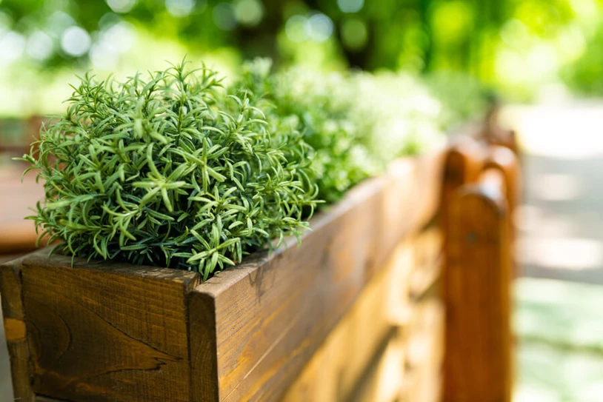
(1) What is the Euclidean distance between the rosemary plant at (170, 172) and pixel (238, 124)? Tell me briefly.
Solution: About 71mm.
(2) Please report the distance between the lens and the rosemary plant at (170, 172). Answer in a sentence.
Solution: That's 674mm.
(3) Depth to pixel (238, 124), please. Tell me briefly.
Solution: 682mm from the camera.
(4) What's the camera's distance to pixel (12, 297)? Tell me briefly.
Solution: About 694mm from the camera.
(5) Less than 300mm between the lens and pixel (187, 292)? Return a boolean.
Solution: False
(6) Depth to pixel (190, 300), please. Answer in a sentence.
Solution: The depth is 653mm.
